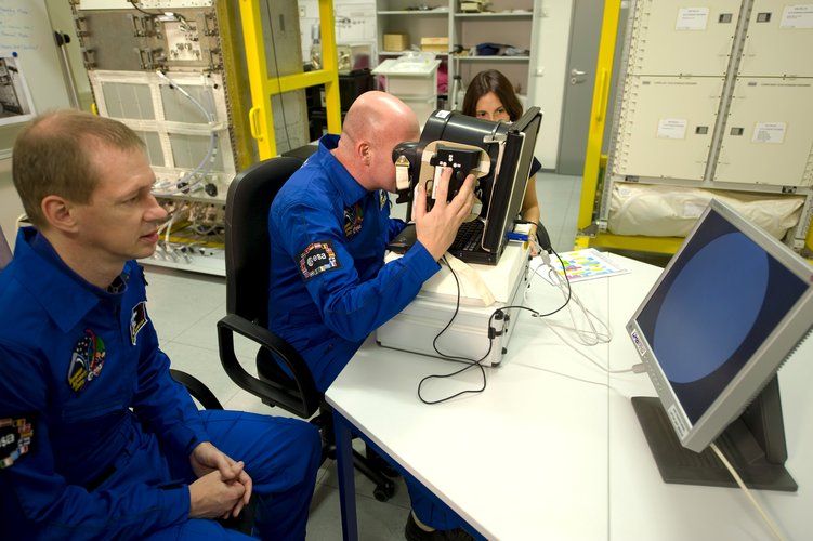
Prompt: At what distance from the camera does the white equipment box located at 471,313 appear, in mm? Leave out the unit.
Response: 1265

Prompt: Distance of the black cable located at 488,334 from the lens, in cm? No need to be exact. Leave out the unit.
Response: 127

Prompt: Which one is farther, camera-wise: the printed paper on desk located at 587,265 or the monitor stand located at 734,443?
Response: printed paper on desk

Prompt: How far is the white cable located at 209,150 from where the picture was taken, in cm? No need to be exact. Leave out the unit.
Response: 284

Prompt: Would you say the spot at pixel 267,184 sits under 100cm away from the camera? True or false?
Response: false

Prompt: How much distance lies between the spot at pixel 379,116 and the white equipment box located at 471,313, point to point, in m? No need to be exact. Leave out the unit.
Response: 0.52

